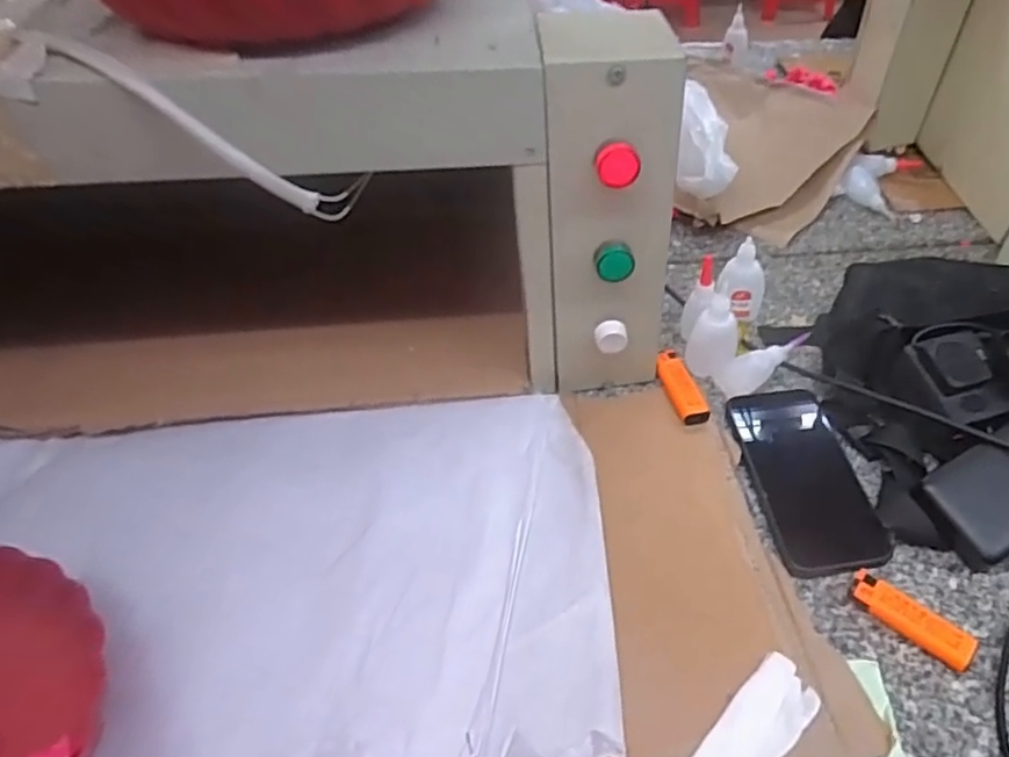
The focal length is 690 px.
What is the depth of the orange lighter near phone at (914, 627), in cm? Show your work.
Opposite edges: (852, 583), (973, 659)
Real span across the line of sight ≈ 9.2 cm
Span in pixels = √((973 − 852)² + (659 − 583)²) = 143 px
Depth = focal length × real span / span in pixels = 690 × 9.2 / 143 = 44.4 cm
